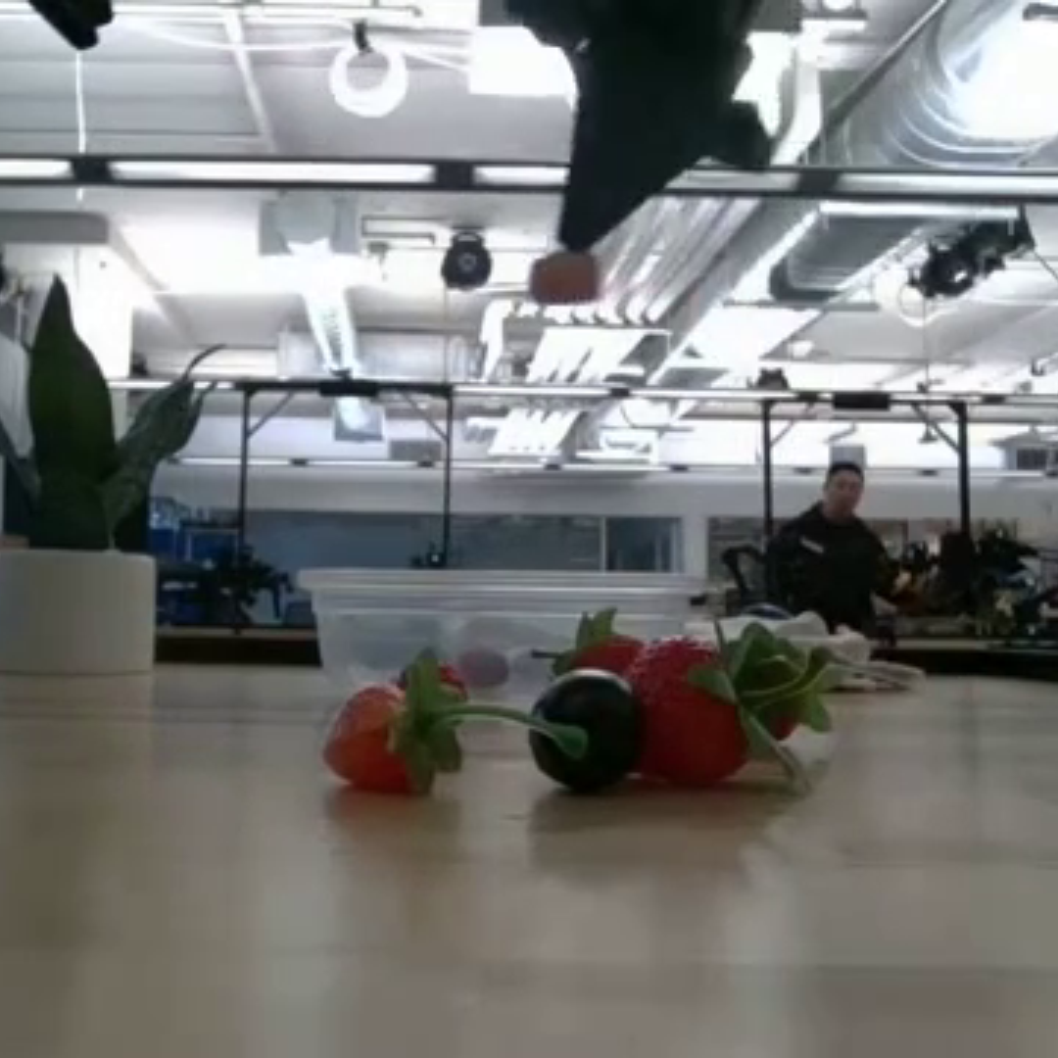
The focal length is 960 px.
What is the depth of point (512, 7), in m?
0.43
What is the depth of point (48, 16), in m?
0.42
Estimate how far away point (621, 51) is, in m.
0.38
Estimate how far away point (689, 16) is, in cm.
37.6
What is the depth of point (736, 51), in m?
0.39
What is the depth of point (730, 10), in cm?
37.3
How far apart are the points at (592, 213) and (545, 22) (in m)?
0.10
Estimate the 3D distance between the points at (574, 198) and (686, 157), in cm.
5.1
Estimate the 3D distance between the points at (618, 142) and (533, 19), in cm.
9.0
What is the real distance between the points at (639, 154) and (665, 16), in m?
0.06
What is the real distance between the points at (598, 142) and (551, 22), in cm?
8.0
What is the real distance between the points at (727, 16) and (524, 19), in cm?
10.4
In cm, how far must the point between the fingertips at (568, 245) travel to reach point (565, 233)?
0.6
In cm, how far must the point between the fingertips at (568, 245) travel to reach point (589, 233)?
1.1
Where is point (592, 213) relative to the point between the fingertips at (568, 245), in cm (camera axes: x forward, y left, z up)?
-1.4, -0.8, 1.0
